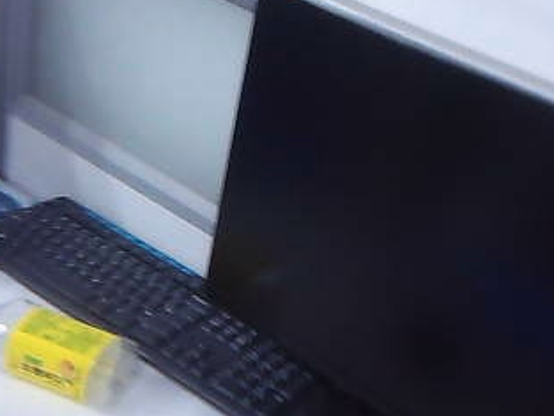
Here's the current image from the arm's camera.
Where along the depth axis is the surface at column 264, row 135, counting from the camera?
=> I'd say 28.3 inches.
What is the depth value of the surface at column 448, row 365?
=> That's 25.9 inches.
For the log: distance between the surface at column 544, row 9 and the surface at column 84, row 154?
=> It comes to 23.8 inches.
